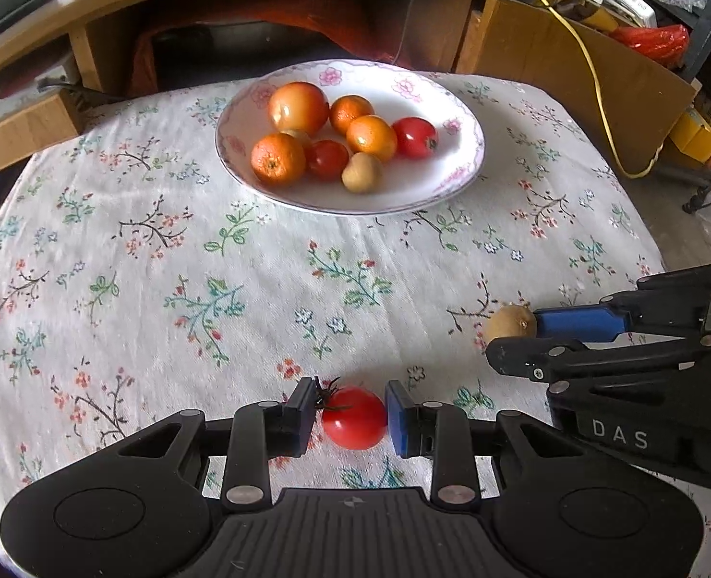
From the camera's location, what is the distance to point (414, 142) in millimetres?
225

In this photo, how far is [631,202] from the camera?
0.825 feet

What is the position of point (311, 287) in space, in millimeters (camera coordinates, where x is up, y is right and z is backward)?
(1, -24, -198)

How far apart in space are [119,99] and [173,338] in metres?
0.302

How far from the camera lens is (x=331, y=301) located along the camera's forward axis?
0.641 ft

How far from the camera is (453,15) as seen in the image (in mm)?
340

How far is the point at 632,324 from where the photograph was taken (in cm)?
13.8

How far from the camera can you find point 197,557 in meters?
0.041

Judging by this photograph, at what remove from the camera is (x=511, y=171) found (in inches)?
10.14

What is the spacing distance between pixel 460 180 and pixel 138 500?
21.4 centimetres

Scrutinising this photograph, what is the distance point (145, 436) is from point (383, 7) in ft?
1.911

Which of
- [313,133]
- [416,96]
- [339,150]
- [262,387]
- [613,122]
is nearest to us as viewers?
[262,387]

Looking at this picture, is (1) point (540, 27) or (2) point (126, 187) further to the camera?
(1) point (540, 27)

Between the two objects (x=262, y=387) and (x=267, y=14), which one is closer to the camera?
(x=262, y=387)

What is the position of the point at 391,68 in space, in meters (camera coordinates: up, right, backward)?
(0.188, 0.030, -0.265)

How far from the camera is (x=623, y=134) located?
401 millimetres

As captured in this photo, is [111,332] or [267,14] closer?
[111,332]

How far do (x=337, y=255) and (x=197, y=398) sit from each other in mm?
111

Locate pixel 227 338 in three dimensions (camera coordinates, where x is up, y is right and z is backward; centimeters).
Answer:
(-2.6, -6.7, -17.9)

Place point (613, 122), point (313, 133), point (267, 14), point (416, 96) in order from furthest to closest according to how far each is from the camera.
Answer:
point (613, 122) → point (267, 14) → point (416, 96) → point (313, 133)

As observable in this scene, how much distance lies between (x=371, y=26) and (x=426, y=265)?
15.73 inches

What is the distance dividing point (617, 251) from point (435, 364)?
0.598 feet

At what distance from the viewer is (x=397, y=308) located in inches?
7.73
